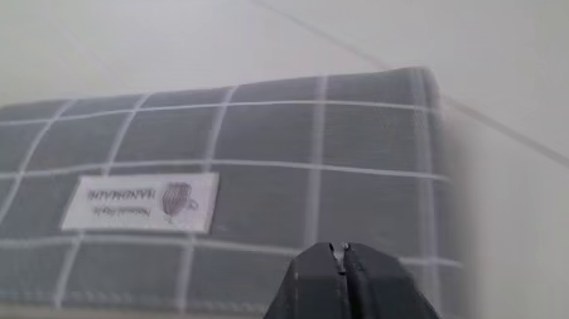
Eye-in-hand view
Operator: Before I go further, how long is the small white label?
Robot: approx. 5.4 cm
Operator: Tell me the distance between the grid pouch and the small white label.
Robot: approx. 2.3 cm
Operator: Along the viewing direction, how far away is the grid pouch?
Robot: approx. 17.4 cm
